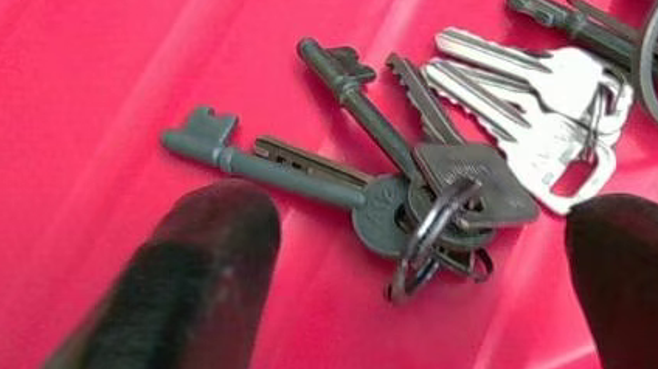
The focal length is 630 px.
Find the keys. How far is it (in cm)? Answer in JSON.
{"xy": [517, 138], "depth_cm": 13.4}
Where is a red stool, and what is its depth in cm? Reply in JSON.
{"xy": [83, 61], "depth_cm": 15.3}
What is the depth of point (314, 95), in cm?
14.7
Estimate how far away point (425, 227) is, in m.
0.114
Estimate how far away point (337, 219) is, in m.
0.136
